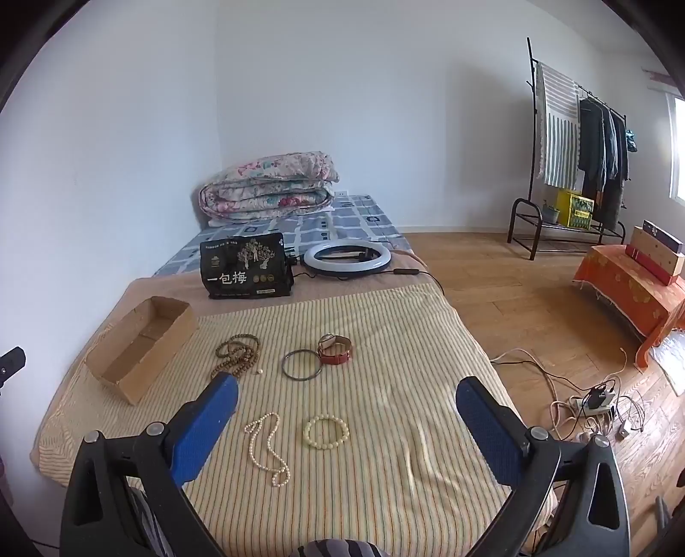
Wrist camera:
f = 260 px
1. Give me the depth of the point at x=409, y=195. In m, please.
about 1.776 meters
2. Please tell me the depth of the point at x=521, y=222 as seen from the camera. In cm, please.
about 181.6 centimeters
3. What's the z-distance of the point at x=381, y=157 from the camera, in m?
about 1.617 meters
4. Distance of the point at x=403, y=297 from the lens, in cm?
about 59.7 centimeters
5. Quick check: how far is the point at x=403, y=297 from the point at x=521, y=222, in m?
about 1.944 meters
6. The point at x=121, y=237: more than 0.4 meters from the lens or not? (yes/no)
yes
